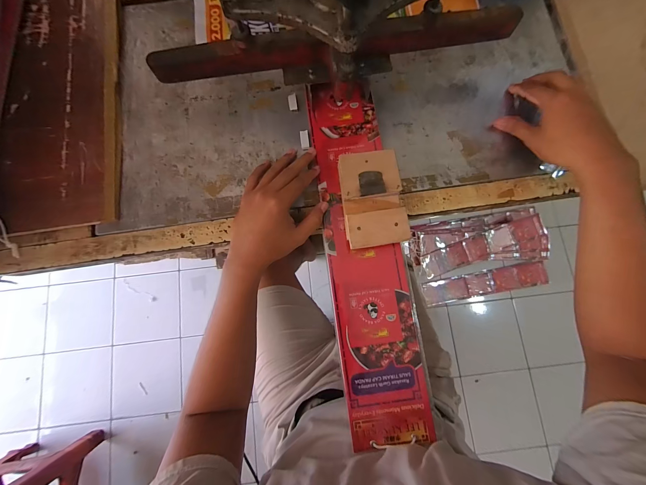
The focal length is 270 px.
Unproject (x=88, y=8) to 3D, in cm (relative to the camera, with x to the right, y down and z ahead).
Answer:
(-39.4, -39.3, 45.9)

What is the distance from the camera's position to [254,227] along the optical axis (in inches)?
13.55

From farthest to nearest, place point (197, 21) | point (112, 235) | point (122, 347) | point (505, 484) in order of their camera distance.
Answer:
point (122, 347), point (197, 21), point (112, 235), point (505, 484)

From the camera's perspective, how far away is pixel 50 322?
1383mm

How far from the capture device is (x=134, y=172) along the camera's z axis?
40.7cm

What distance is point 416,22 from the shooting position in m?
0.343

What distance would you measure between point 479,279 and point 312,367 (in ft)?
3.368

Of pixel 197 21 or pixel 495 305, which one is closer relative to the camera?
pixel 197 21

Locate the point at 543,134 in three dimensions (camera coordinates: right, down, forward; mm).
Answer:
(288, -142, 357)

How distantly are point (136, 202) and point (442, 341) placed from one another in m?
1.266

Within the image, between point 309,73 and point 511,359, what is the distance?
1.468 metres

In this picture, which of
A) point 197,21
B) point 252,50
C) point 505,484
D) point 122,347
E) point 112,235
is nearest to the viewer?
point 505,484

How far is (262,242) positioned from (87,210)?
0.274m

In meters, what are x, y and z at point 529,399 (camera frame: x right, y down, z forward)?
(0.905, 0.688, 1.195)

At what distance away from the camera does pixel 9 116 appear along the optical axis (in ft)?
1.382

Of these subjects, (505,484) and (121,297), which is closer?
(505,484)

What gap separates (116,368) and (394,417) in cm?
133.7

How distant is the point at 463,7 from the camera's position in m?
0.511

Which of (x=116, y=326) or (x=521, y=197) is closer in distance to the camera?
(x=521, y=197)

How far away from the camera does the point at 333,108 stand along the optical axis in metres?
0.425

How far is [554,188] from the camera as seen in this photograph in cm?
40.4

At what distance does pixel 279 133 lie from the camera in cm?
41.9

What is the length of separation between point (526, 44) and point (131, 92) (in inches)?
25.53
